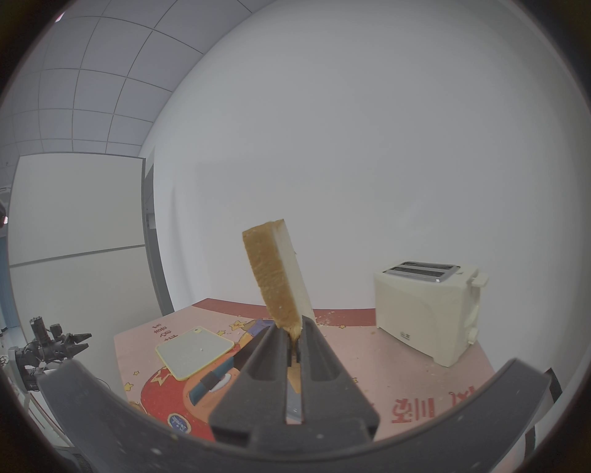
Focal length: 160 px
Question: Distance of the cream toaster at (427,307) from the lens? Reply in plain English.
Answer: Approximately 21.8 centimeters.

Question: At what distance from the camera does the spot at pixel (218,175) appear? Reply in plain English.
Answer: Maybe 76.2 centimeters.

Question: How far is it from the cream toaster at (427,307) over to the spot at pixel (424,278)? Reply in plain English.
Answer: Just about 5.6 centimeters.

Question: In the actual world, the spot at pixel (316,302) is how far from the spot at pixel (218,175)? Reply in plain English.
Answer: Straight line: 76.9 centimeters.

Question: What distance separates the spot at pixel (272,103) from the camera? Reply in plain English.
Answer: Looks like 56.8 centimeters.

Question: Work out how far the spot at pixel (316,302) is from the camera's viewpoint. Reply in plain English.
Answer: Depth: 56.6 centimeters.

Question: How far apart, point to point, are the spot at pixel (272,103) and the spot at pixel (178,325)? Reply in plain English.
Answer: 105.8 centimeters

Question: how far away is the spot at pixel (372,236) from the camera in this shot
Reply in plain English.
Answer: About 45.5 centimeters.

